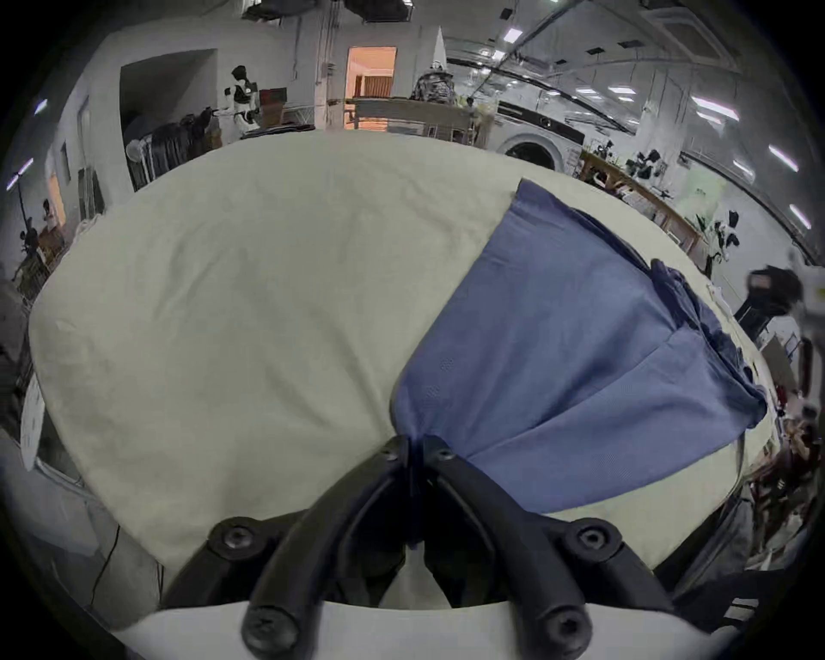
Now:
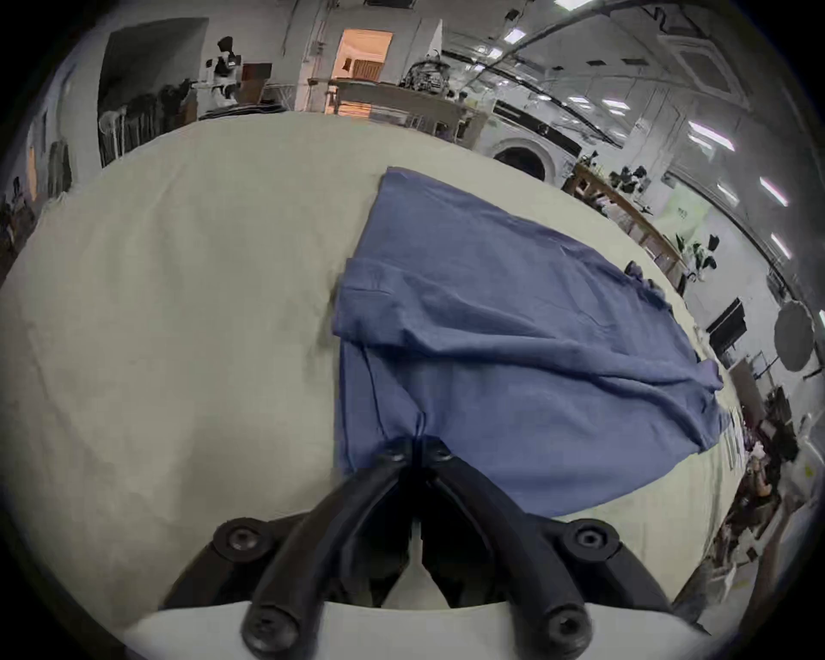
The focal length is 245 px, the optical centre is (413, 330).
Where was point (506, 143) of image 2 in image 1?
[514, 140]
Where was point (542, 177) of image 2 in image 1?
[550, 166]
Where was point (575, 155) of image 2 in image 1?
[579, 143]
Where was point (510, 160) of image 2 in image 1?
[521, 155]
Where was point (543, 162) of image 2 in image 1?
[551, 153]
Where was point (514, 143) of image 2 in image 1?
[521, 139]
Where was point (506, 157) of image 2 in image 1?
[517, 153]
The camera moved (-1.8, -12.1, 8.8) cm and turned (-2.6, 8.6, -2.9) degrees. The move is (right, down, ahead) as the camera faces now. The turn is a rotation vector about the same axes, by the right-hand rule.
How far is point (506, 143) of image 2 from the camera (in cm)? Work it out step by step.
In image 1: (514, 140)
Lens distortion: too large to triangulate
Depth ≈ 101.2 cm
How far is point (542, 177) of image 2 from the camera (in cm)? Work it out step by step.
In image 1: (550, 166)
Lens distortion: too large to triangulate
Depth ≈ 113.8 cm
